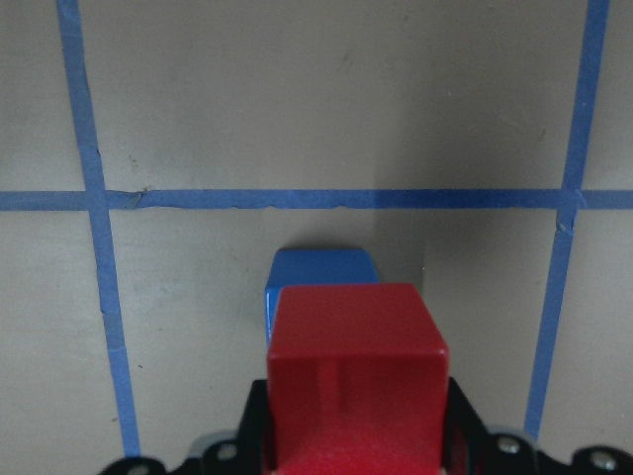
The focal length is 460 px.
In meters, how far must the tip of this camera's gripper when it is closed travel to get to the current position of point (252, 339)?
0.103

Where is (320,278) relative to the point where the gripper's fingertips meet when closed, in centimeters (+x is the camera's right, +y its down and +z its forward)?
(-1.1, -4.0, 4.1)

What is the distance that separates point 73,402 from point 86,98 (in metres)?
0.170

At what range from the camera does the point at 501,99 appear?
21.6 centimetres

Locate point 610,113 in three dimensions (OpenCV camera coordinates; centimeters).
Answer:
(13.9, -5.9, 21.8)

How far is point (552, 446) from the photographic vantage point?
27.4 cm

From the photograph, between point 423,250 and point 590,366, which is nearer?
point 423,250

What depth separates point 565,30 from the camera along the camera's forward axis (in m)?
0.207

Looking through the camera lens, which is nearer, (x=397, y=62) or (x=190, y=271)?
(x=397, y=62)

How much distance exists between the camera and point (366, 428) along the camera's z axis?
0.131 m

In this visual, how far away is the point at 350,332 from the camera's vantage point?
135 millimetres

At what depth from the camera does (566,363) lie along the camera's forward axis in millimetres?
257

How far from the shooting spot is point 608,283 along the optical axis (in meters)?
0.243

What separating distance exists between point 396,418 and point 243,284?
131mm

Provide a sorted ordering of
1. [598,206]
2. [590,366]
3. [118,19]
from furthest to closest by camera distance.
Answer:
[590,366]
[598,206]
[118,19]

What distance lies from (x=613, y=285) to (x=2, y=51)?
1.059ft

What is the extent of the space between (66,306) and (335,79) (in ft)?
0.600

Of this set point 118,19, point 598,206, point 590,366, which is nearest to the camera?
point 118,19

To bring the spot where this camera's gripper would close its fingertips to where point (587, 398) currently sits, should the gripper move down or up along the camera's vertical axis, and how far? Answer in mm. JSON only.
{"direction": "down", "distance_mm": 35}

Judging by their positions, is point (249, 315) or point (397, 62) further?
point (249, 315)

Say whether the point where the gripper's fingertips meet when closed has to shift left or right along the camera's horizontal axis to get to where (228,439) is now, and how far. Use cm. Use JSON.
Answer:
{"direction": "left", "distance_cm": 3.4}

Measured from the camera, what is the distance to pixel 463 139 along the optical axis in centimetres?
22.1

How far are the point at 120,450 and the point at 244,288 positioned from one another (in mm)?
131

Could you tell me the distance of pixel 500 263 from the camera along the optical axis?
0.240m

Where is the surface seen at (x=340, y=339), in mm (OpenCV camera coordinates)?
(6, 29, 131)

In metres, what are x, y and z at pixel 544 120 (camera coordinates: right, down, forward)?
(0.108, -0.056, 0.219)

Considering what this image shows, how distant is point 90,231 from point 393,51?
0.565ft
